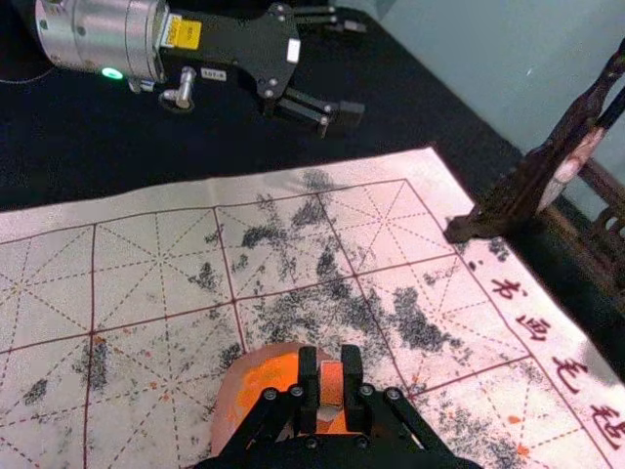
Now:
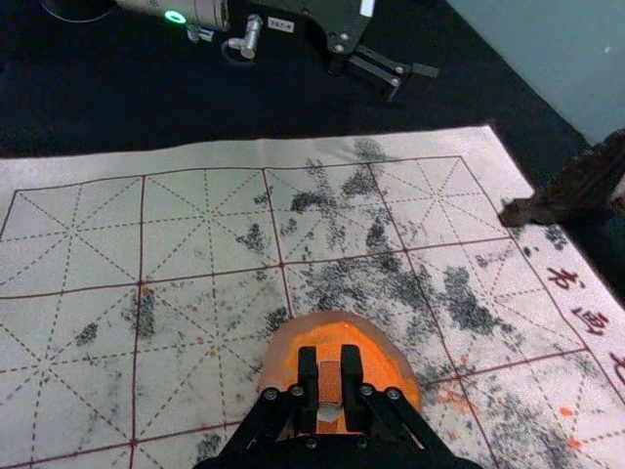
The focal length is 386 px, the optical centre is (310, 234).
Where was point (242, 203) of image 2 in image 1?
[194, 243]
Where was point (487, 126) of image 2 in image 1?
[430, 147]
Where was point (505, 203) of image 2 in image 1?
[449, 221]
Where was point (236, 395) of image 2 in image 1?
[191, 438]
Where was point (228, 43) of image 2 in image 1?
[163, 95]
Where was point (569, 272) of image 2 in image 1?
[512, 281]
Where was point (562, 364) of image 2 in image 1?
[509, 373]
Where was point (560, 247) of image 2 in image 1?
[502, 259]
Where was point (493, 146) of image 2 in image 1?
[436, 166]
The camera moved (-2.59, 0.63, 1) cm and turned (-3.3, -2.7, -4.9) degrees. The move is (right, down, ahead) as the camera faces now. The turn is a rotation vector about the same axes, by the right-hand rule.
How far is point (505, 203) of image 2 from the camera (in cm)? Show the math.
Match in image 1: (449, 221)
Lens distortion: small
Corrected for the turn = (449, 221) rotated by (3.3, 2.7, 4.9) degrees = (472, 211)
Shift in x = 472 - 505 = -33 px
Pixels from centre = 472 - 310 = 162 px
Depth = (focal length * move right - pixels from centre * move ahead) / shift = (386 * (-2.59) - 162 * 1) / (-33) = (-999.74 - 162) / (-33) = -1161.74 / (-33) = 35.2 cm
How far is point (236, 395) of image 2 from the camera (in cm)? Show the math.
Match in image 1: (191, 438)
Lens distortion: small
Corrected for the turn = (191, 438) rotated by (3.3, 2.7, 4.9) degrees = (198, 398)
Shift in x = 198 - 236 = -38 px
Pixels from centre = 198 - 310 = -112 px
Depth = (focal length * move right - pixels from centre * move ahead) / shift = (386 * (-2.59) - (-112) * 1) / (-38) = (-999.74 - (-112)) / (-38) = -887.74 / (-38) = 23.4 cm
